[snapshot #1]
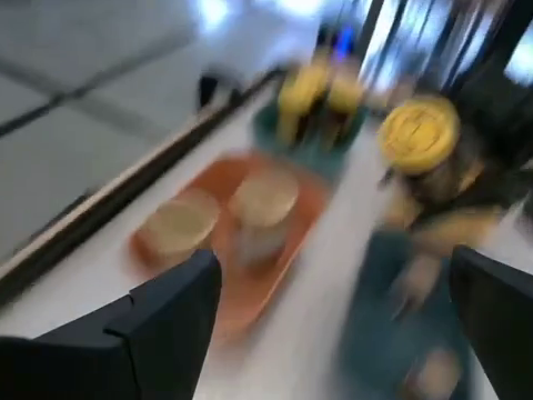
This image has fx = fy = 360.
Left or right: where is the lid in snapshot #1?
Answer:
Right.
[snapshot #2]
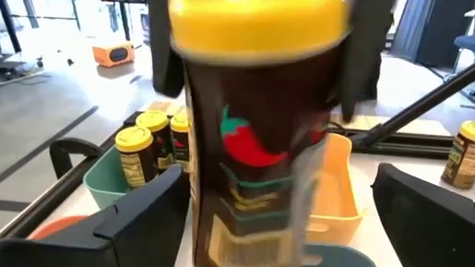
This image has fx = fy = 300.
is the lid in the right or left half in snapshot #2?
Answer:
Left.
